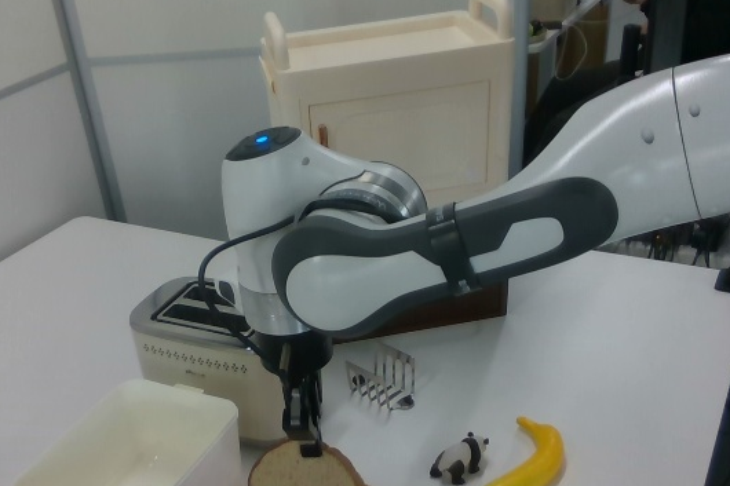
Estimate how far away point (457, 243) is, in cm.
59.6
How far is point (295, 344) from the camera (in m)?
0.794
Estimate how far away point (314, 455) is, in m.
0.897
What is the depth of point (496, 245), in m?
0.591
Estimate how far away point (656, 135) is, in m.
0.567
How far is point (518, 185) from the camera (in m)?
0.588
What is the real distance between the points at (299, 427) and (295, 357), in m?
0.071
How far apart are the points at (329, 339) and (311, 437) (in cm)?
10.3
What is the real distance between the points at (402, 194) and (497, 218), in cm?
13.1
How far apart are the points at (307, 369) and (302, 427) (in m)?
0.057
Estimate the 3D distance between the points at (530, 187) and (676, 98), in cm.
11.1
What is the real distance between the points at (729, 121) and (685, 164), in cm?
4.0
